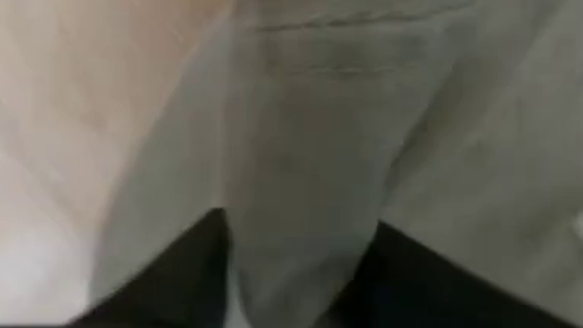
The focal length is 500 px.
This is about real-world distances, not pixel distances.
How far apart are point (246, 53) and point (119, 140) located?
0.161 feet

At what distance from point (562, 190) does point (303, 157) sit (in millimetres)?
81

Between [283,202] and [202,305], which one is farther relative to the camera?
[283,202]

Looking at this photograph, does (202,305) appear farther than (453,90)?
No

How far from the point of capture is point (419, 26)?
114 mm

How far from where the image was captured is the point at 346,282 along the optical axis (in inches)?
3.82

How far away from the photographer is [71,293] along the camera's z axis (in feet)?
0.563

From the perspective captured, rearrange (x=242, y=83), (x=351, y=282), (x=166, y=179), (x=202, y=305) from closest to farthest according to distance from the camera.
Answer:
1. (x=202, y=305)
2. (x=351, y=282)
3. (x=242, y=83)
4. (x=166, y=179)

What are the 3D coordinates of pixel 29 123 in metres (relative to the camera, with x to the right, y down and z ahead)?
(-0.076, -0.012, 0.136)

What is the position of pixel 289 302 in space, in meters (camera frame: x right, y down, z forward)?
(-0.001, 0.027, 0.099)

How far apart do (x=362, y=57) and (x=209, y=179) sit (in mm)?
53

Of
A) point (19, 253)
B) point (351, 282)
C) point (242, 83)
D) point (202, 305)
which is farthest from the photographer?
point (19, 253)

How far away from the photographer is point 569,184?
142 millimetres

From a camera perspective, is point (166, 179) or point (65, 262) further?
point (65, 262)

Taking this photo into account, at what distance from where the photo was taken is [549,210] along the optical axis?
0.477 ft

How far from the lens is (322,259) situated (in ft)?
0.315

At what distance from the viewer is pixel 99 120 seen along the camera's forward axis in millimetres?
135

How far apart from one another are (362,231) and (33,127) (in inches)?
3.98

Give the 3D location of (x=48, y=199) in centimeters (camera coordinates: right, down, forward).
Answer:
(-7.7, 1.1, 15.0)

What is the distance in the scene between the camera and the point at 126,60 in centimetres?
12.5

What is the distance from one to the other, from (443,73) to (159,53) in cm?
7.1

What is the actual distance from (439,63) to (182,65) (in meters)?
0.063

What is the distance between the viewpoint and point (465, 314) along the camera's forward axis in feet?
0.212
